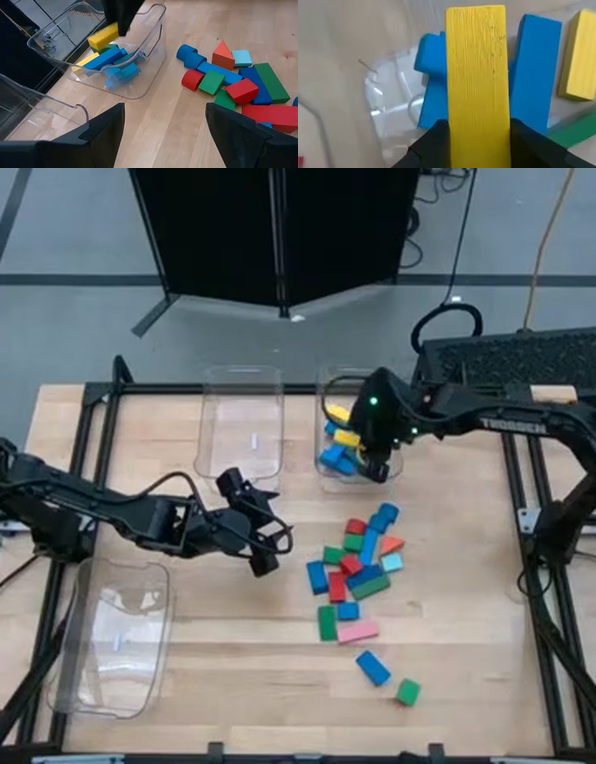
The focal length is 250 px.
**Question:** Compare the depth of the long yellow block at (476, 94) and pixel (534, 103). Which is farther?
**Answer:** pixel (534, 103)

**Question:** Estimate the distance between the camera and pixel (463, 8). Answer in meters.
**Answer:** 0.098

**Question:** Please report the distance between the lens and pixel (349, 4). Answer in meters.
**Answer:** 0.215

**Question:** What is the direct line distance between pixel (534, 103) and the long yellow block at (476, 94)? Answer in meters.
**Answer:** 0.092

**Question:** closer to camera: pixel (545, 76) or pixel (549, 7)?
**Answer:** pixel (545, 76)

